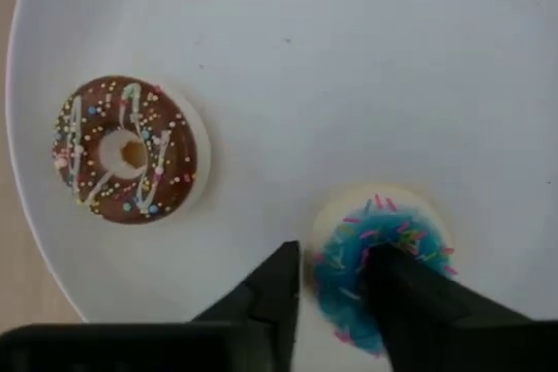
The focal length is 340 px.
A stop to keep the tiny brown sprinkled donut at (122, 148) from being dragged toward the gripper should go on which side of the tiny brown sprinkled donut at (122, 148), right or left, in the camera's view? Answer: right
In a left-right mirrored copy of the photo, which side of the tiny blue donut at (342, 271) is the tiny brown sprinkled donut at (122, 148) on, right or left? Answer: right
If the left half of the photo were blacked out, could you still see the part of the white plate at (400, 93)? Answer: yes
